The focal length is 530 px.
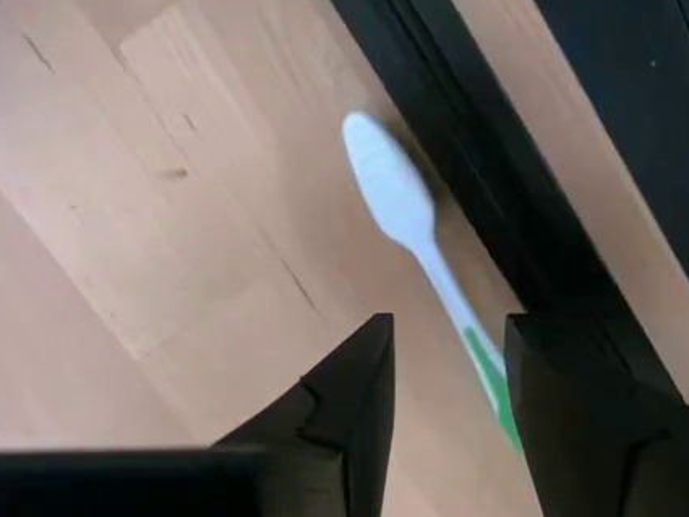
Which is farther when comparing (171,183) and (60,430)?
(60,430)

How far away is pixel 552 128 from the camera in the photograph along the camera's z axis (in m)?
0.12

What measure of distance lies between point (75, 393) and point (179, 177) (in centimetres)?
7.1

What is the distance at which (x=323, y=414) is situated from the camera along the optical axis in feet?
0.21

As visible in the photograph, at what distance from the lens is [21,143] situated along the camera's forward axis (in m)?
0.14

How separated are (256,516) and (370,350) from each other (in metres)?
0.05

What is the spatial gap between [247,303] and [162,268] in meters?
0.02

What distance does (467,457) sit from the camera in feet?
0.47

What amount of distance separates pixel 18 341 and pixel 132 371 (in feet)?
0.11

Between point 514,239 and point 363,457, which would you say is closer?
point 363,457

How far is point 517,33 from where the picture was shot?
0.11m

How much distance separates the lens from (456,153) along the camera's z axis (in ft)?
0.37

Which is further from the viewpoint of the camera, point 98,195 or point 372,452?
point 98,195

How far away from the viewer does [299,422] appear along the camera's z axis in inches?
2.50

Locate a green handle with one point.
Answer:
(495, 383)

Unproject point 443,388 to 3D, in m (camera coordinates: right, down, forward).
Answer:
(0.027, 0.035, 0.139)

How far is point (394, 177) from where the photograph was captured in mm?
119

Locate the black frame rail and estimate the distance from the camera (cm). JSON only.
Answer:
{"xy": [498, 187], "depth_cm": 11.1}

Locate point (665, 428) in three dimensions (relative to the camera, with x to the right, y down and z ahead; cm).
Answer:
(3.8, 2.0, 5.9)
